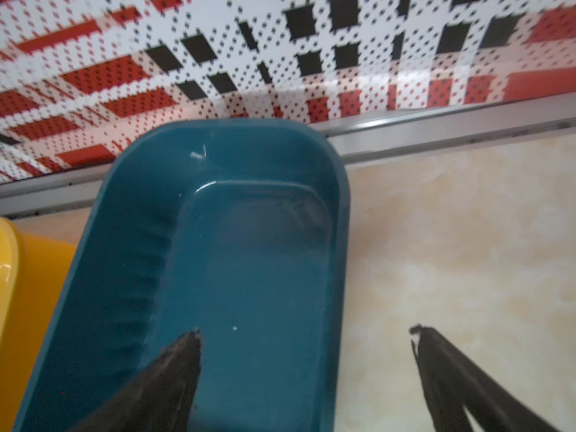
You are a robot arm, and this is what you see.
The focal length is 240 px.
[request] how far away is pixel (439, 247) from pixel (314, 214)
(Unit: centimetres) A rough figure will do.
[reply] It's about 9 centimetres.
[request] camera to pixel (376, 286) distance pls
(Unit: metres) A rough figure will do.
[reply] About 0.17 metres.
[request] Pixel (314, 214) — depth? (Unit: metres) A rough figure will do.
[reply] Somewhere near 0.19 metres.
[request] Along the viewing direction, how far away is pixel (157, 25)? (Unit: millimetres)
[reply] 166 millimetres.
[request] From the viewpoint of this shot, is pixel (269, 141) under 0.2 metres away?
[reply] Yes
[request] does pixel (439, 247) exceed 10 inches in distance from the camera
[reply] No
